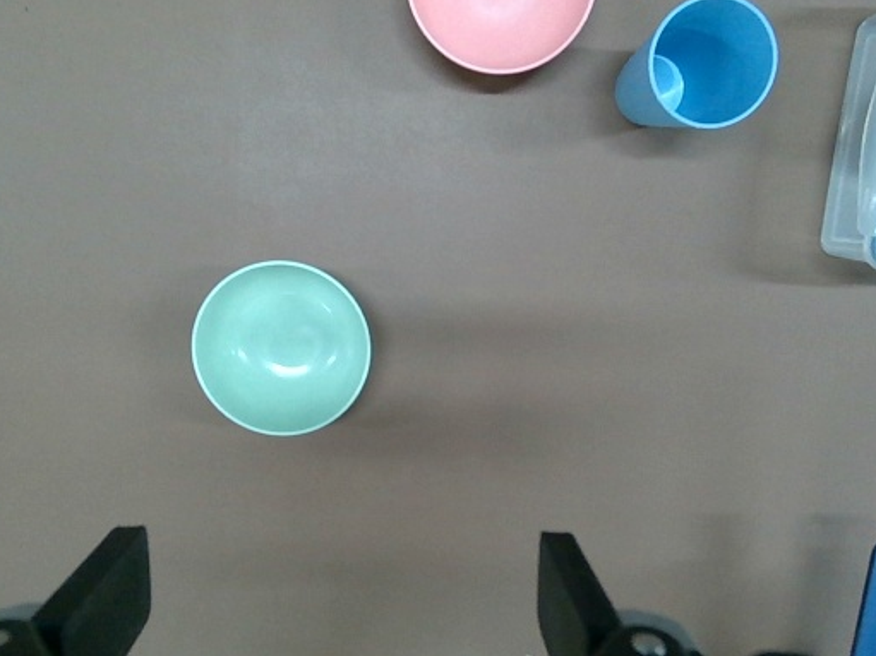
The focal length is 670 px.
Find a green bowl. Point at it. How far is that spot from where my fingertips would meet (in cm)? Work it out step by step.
Where the fingertips would meet: pixel (349, 545), depth ≈ 16.4 cm
Green bowl: pixel (280, 334), depth ≈ 54.6 cm
Ahead = object depth - fingertip depth = 54.6 - 16.4 = 38.2 cm
Right of the fingertips ≈ -8.2 cm
Down from the fingertips ≈ -3.4 cm
Straight-line distance = √(ahead² + right² + down²) = √(38.2² + (-8.2)² + (-3.4)²) = 39.2 cm
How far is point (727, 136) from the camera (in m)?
0.53
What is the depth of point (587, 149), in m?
0.53
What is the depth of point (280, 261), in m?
0.51
